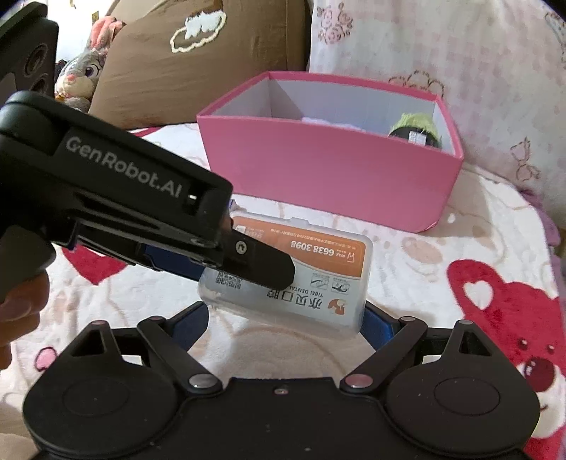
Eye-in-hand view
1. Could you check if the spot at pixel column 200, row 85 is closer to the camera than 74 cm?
Yes.
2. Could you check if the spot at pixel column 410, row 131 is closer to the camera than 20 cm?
No.
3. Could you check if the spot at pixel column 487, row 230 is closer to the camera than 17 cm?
No.
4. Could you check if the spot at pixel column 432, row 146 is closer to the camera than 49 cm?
Yes.
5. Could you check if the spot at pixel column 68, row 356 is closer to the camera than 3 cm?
No.
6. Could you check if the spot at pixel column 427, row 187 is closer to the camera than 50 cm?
Yes.
